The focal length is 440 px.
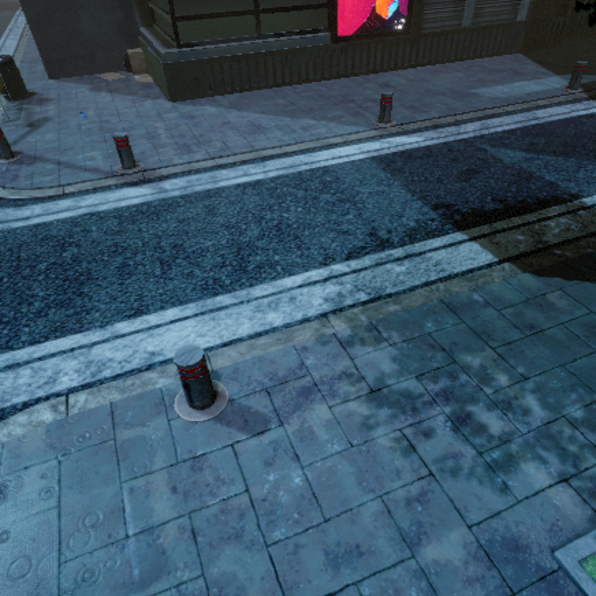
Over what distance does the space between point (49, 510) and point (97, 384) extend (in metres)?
1.21

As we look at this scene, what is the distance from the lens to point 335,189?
22.6 ft

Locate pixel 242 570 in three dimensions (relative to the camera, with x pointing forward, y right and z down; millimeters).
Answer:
(2598, -343, 1697)

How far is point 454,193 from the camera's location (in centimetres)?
664

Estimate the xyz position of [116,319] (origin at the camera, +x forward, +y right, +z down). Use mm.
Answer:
(4643, -1910, 241)

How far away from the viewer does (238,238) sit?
5.85 metres

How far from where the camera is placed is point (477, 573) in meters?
2.52

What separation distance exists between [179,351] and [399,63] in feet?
39.0

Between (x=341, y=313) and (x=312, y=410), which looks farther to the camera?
(x=341, y=313)

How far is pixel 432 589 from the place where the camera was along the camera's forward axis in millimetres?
2467

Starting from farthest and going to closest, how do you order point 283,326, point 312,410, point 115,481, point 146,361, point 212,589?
point 283,326, point 146,361, point 312,410, point 115,481, point 212,589

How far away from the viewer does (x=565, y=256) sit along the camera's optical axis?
5192 mm

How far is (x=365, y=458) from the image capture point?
317cm

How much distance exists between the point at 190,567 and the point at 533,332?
3.57m

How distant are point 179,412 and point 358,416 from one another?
4.83ft

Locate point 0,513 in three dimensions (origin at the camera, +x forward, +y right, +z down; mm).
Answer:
(2962, -2061, 1501)

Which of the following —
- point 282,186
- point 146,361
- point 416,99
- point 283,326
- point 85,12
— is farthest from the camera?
point 85,12

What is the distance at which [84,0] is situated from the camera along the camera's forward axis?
40.8ft

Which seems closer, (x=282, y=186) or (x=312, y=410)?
(x=312, y=410)

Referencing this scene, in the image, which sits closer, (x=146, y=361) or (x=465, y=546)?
(x=465, y=546)

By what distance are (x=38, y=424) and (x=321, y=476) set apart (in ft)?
7.81

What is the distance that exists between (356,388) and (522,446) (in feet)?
4.40

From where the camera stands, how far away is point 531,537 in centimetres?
267
